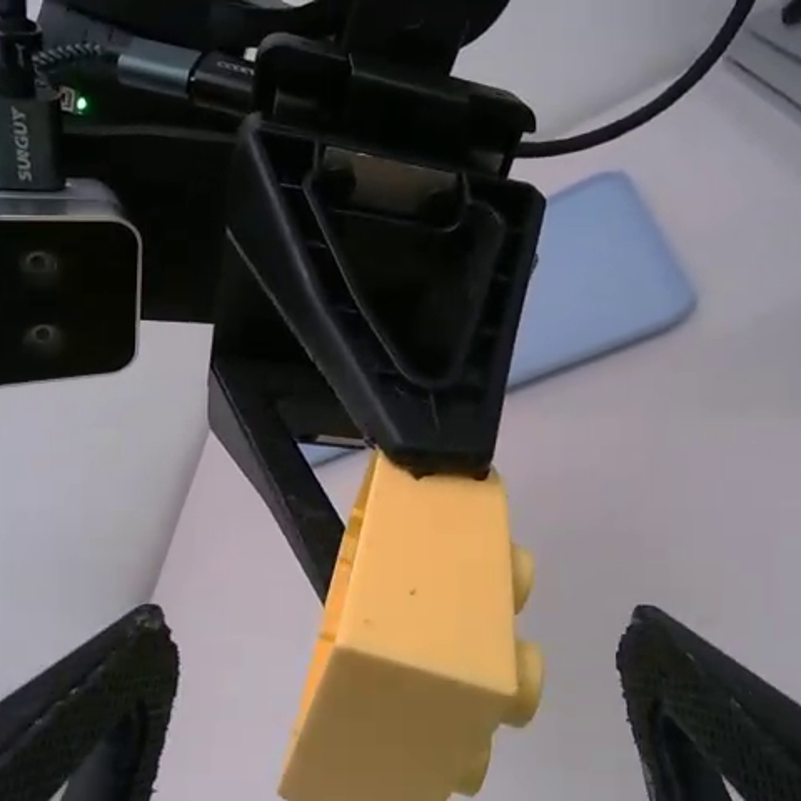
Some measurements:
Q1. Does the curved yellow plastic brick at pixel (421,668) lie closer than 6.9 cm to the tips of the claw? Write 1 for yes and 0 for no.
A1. 1

